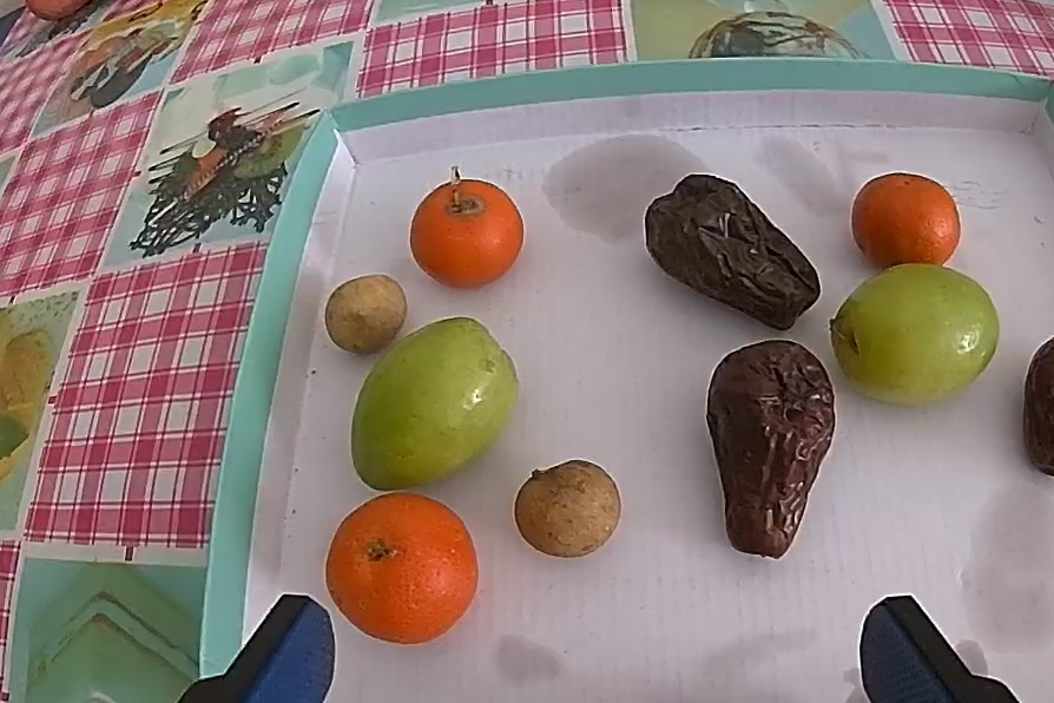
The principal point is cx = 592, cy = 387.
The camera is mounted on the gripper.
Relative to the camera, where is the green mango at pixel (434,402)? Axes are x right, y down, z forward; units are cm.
(-4.1, -0.1, 18.3)

